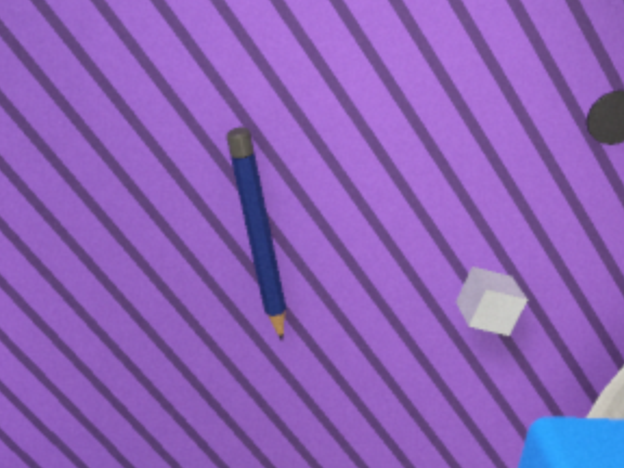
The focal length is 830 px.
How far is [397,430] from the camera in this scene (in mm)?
459

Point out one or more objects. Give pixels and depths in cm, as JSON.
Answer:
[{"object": "pencil", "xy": [256, 226], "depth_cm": 37.9}, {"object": "coin", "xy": [616, 118], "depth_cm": 38.6}, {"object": "cube", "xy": [490, 302], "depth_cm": 40.1}]

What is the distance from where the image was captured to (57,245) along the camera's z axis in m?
0.38

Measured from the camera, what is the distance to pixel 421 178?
39.0 cm

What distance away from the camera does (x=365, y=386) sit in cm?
44.3

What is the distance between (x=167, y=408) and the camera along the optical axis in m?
0.43

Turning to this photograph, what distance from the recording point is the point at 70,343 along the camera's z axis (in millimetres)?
408

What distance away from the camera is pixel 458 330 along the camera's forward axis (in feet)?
1.42
